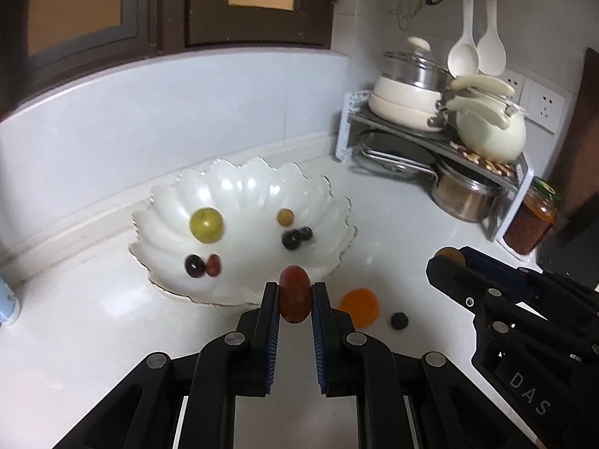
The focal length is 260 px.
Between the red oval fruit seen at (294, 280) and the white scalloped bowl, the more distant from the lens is the white scalloped bowl.
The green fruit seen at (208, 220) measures 4.6 cm across.
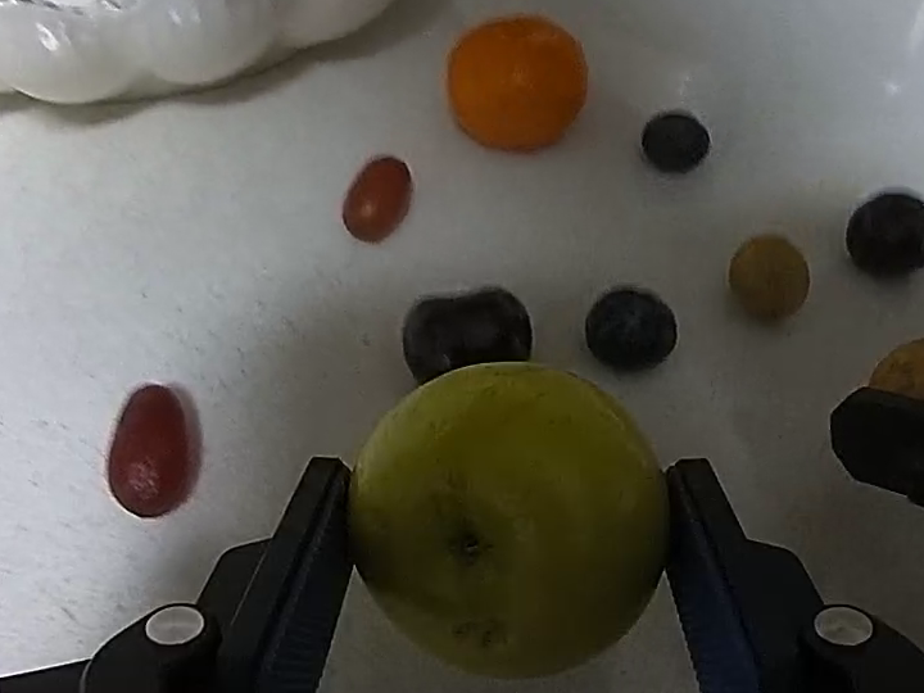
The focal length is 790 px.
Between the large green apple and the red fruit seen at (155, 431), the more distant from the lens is the red fruit.
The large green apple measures 4.4 cm across.
